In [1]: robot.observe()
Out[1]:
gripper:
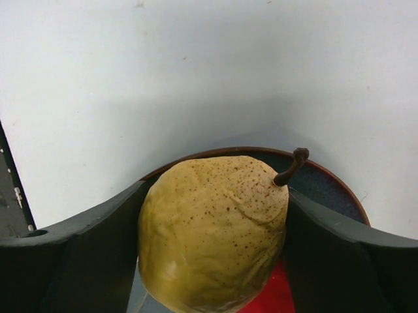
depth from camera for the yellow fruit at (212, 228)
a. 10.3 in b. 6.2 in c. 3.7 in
c
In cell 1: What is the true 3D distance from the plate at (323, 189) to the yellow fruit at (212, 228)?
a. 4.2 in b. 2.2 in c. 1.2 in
a
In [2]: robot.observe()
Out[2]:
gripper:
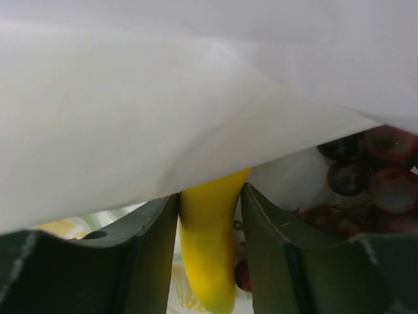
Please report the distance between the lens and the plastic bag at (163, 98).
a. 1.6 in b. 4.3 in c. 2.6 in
b
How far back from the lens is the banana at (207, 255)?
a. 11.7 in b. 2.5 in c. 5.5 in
c
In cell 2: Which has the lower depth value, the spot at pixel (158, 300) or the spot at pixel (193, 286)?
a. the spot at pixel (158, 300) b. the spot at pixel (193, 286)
a
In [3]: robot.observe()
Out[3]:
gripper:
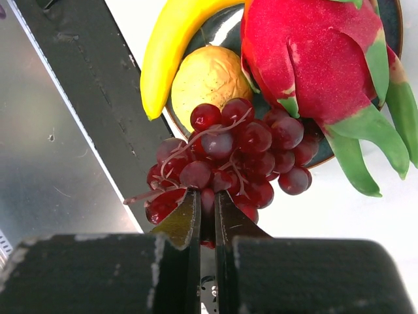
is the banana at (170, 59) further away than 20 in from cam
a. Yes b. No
b
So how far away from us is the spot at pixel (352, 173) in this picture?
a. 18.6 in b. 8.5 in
b
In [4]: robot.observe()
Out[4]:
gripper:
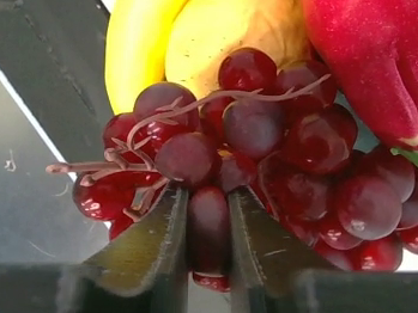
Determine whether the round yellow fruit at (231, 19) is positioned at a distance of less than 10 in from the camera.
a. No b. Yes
b
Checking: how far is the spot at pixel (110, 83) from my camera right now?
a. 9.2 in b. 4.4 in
a
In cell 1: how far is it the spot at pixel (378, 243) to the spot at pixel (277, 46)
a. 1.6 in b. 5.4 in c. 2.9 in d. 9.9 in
b
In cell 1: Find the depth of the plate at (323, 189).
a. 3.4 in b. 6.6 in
b
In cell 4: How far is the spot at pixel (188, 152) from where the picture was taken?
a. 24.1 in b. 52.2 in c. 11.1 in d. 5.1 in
d
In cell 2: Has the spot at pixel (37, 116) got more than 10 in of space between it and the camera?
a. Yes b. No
b
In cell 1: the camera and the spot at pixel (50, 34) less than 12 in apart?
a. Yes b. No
a
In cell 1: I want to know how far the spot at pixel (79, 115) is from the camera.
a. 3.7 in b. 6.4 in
b
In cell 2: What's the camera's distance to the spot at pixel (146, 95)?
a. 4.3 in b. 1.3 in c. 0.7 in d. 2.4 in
a
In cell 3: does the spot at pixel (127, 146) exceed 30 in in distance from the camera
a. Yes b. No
b
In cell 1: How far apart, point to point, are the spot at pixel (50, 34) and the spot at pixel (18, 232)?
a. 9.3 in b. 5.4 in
b
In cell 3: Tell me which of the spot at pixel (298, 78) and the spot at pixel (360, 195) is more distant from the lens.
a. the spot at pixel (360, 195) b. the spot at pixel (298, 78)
a
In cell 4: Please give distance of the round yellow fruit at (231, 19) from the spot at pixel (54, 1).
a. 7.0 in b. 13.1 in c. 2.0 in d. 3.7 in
a
